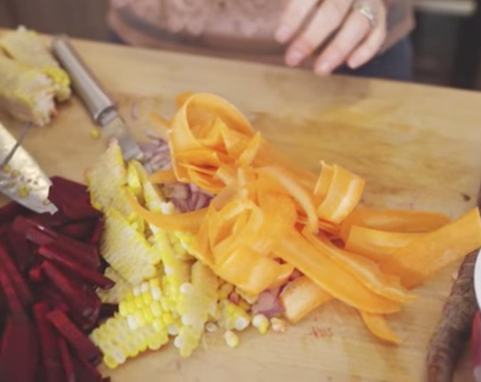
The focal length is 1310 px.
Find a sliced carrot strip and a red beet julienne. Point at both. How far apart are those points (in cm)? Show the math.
Sliced carrot strip: pixel (332, 275), depth: about 97.4 cm
Red beet julienne: pixel (75, 267), depth: about 97.7 cm
Offset across the image: about 19.1 cm
Depth offset = 97.7 - 97.4 = 0.3 cm
Distance = sqrt(offset across the image^2 + depth offset^2) = sqrt(19.1^2 + 0.3^2) = 19.1 cm
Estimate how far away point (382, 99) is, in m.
1.174
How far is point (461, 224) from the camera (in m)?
0.978
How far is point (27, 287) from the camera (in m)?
0.972
